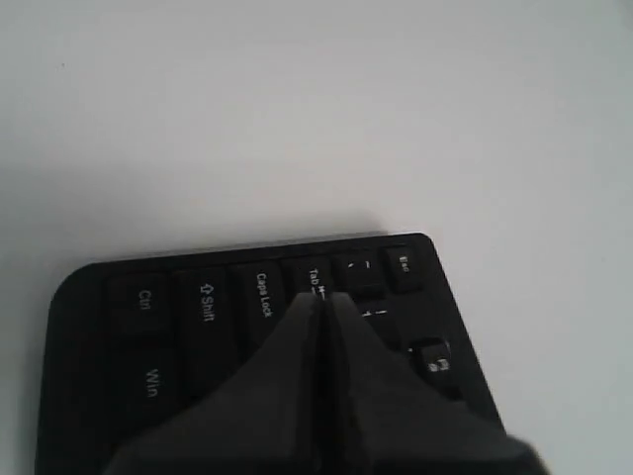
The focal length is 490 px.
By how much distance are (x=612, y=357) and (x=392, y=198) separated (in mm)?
127

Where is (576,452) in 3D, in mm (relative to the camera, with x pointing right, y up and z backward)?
(106, -96, -200)

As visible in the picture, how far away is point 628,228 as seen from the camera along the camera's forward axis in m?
0.279

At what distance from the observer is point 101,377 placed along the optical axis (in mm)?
139

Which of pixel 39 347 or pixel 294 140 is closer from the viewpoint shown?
pixel 39 347

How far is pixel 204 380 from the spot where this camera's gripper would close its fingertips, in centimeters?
4.5

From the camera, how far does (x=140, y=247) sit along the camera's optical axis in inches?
7.00

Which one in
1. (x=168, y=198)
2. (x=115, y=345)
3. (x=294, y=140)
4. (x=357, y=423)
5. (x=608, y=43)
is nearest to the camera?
(x=357, y=423)

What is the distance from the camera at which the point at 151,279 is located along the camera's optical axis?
15.6cm

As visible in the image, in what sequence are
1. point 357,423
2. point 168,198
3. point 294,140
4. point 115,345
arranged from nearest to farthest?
point 357,423 → point 115,345 → point 168,198 → point 294,140

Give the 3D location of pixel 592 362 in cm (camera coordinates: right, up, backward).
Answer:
(12.7, -6.6, -22.5)

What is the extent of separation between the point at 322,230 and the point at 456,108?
0.403 feet

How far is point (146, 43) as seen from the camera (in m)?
0.223

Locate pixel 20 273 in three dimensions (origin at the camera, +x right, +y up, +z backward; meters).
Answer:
(-0.096, -0.018, -0.160)

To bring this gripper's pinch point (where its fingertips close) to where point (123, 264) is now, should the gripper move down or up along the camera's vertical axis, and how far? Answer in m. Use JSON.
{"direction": "up", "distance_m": 0.019}

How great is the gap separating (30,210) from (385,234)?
0.139m

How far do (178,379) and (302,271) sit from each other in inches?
2.11

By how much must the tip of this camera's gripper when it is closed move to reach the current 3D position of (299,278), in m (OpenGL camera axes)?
(-0.007, 0.012, -0.050)

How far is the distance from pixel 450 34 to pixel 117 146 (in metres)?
0.218

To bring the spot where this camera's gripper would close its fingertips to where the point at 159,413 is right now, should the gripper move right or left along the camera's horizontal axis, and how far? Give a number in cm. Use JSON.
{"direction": "left", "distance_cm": 4.5}

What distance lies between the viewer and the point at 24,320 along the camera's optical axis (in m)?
0.154

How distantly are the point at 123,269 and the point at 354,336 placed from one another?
0.095m

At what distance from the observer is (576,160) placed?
0.292 metres

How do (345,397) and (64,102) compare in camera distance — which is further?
(64,102)

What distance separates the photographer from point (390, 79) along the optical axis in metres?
0.269

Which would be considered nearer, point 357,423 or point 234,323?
point 357,423

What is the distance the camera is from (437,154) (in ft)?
0.833
